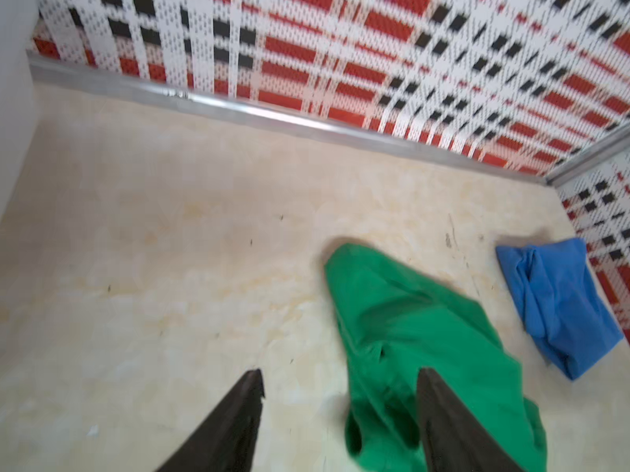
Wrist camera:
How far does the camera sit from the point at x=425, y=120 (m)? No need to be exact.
Roughly 0.49 meters from the viewpoint.
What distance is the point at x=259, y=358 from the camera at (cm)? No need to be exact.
27 centimeters.
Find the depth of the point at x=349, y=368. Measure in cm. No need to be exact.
Somewhere near 28 centimeters.
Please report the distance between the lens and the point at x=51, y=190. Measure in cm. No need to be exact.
About 27 centimeters from the camera.
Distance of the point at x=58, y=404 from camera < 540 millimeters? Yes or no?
Yes.
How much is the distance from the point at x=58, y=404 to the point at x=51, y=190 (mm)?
Roughly 176 millimeters in a straight line.
